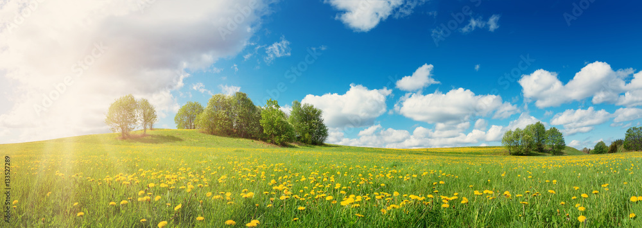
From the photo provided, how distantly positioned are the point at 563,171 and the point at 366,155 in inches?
692

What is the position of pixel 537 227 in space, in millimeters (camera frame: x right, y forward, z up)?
(2684, 3119, -1412)

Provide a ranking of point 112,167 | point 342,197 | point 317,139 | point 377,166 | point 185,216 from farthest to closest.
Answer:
point 317,139
point 377,166
point 112,167
point 342,197
point 185,216

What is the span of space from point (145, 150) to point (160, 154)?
6.05m

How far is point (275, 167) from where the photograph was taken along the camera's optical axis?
8.35m

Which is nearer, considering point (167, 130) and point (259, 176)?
point (259, 176)

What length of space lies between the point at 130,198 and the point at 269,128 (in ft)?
166

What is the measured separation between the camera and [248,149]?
1180 inches

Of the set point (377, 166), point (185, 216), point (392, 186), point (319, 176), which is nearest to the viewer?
point (185, 216)

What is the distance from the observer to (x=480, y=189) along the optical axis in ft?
18.2

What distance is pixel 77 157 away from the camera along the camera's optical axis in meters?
12.1

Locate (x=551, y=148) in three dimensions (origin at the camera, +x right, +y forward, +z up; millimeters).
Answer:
(71429, 77688, -10531)

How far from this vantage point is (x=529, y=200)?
3.84 meters

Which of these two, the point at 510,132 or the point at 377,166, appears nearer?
the point at 377,166

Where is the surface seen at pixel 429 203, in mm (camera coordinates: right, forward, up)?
(1528, 3545, -1269)

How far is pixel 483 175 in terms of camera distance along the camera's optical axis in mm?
7789

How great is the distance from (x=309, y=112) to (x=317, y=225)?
6958 cm

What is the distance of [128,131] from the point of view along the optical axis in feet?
163

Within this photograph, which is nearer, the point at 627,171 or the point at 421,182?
the point at 421,182

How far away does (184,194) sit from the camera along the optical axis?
3818 mm

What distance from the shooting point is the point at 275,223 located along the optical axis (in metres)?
3.12

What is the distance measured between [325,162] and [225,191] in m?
7.15

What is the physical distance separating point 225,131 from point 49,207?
57.4m
